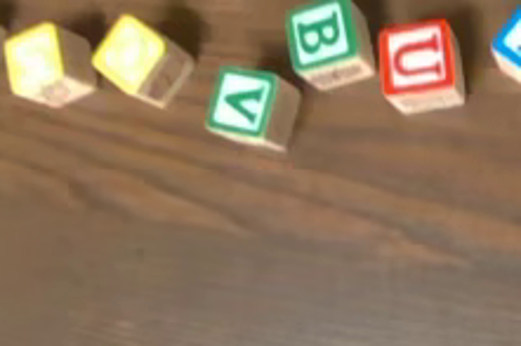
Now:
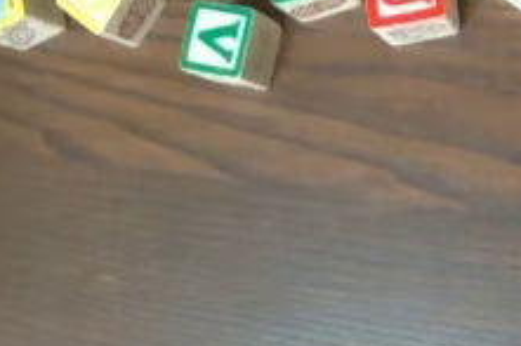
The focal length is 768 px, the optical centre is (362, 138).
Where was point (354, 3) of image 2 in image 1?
[370, 73]
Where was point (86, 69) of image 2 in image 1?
[115, 126]
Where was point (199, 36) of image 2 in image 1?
[225, 99]
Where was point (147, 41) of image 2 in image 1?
[174, 102]
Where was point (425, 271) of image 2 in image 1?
[429, 324]
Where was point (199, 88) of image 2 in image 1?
[222, 147]
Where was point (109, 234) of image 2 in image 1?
[129, 282]
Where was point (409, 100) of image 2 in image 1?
[417, 163]
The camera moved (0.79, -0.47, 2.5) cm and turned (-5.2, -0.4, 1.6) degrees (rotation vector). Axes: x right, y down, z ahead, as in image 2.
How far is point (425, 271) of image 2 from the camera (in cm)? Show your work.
Match in image 1: (429, 324)
Lens distortion: small
With the camera's turn undone = (429, 324) rotated by (5.2, 0.4, -1.6) degrees = (437, 250)
Disparity in y = 250 - 271 = -21 px
Pixels from centre = 250 - 138 = 112 px
Depth = (focal length * move down - pixels from centre * move ahead) / disparity = (768 * (-0.47) - 112 * 2.5) / (-21) = (-360.96 - 280) / (-21) = -640.96 / (-21) = 30.5 cm
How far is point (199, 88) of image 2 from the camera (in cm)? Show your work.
Match in image 1: (222, 147)
Lens distortion: small
With the camera's turn undone = (222, 147) rotated by (5.2, 0.4, -1.6) degrees = (226, 81)
Disparity in x = 226 - 199 = 27 px
Pixels from centre = 226 - 362 = -136 px
Depth = (focal length * move right - pixels from centre * move ahead) / disparity = (768 * 0.79 - (-136) * 2.5) / 27 = (606.72 - (-340)) / 27 = 946.72 / 27 = 35.1 cm
